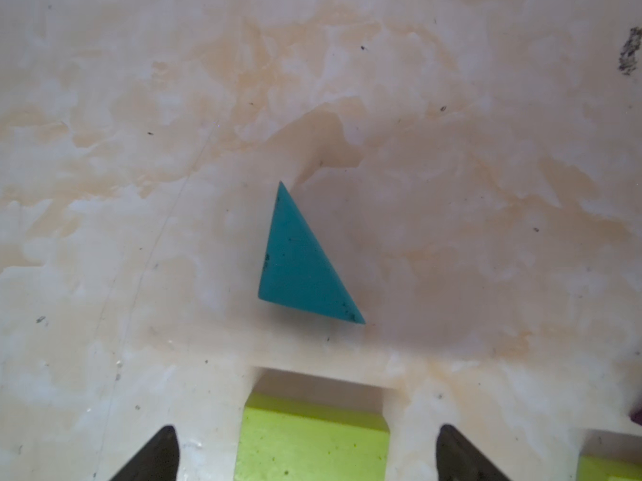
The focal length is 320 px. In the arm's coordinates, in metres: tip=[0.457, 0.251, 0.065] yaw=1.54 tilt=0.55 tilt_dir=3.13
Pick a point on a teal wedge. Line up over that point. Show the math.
Teal wedge: pixel (300, 261)
Going straight down, the gripper lands at: (304, 404)
Gap right in the image ≈ -0.002 m
Gap up in the image ≈ 0.053 m
Image right, in the arm's axes = (cos(yaw), sin(yaw)) = (cos(1.54), sin(1.54)) = (0.031, 1.000)
Image up, in the arm's axes = (-sin(yaw), cos(yaw)) = (-1.000, 0.031)
Move = gap right · image right + gap up · image up = -0.002 · (0.031, 1.000) + 0.053 · (-1.000, 0.031) = (-0.053, 0.000) m
Target = tip + move = (0.457, 0.251) + (-0.053, 0.000) = (0.404, 0.251) m
Length of the move = √((-0.053)² + 0.000²) = 0.053 m
Lined up to begin with (within 0.02 m)? 0.053 ≥ 0.02, so no
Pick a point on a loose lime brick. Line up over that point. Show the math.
Loose lime brick: pixel (313, 449)
Going straight down, the gripper lands at: (304, 404)
Gap right in the image ≈ 0.003 m
Gap up in the image ≈ -0.015 m
Image right, in the arm's axes = (cos(yaw), sin(yaw)) = (cos(1.54), sin(1.54)) = (0.031, 1.000)
Image up, in the arm's axes = (-sin(yaw), cos(yaw)) = (-1.000, 0.031)
Move = gap right · image right + gap up · image up = 0.003 · (0.031, 1.000) + (-0.015) · (-1.000, 0.031) = (0.015, 0.003) m
Target = tip + move = (0.457, 0.251) + (0.015, 0.003) = (0.472, 0.254) m
Length of the move = √(0.015² + 0.003²) = 0.015 m
Lined up to begin with (within 0.02 m)? 0.015 < 0.02, so yes
